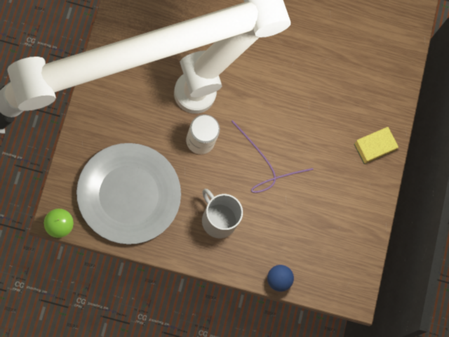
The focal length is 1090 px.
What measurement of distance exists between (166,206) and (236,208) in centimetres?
17.5

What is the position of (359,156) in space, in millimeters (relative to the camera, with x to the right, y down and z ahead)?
(353, -30, 2860)

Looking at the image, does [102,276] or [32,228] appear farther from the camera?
[102,276]

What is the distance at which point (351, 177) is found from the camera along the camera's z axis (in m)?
2.842

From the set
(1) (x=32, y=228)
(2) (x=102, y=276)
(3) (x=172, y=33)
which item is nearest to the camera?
(3) (x=172, y=33)

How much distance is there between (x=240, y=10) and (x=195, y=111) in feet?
1.596

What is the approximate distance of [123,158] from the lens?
9.078ft

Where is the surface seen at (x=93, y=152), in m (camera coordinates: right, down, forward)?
(-0.331, -0.040, 2.771)

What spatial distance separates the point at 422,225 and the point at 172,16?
0.855 meters

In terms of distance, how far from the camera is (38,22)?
3596mm

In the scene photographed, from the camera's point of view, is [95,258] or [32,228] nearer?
[32,228]

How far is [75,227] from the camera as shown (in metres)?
2.714

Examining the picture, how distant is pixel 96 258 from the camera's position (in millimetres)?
3415

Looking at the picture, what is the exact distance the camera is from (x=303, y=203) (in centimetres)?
280.7

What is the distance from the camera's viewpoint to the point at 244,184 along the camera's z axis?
280.0 cm

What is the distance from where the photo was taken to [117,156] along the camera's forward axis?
2764mm

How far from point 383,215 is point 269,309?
2.447ft
